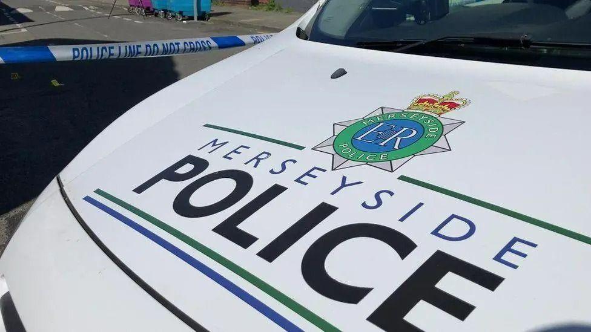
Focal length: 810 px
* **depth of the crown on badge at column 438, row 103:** 1.66 m
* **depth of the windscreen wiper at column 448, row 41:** 1.88 m
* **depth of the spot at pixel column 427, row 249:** 1.32 m
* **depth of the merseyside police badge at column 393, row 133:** 1.60 m
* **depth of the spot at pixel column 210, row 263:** 1.40 m
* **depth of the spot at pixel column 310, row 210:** 1.45 m
